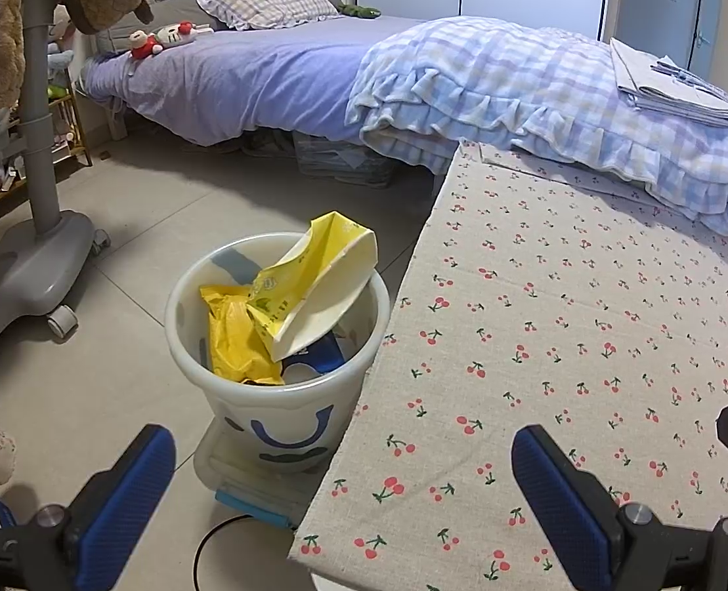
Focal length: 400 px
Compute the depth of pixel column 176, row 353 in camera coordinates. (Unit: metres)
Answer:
0.273 m.
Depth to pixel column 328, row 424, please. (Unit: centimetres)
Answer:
31.7 cm.
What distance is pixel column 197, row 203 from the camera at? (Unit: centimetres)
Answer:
102.4 cm.
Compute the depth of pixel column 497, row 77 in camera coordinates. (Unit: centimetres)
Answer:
52.9 cm.
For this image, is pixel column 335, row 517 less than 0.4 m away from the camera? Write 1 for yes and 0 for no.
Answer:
1
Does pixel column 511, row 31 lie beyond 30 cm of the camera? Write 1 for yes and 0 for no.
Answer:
1
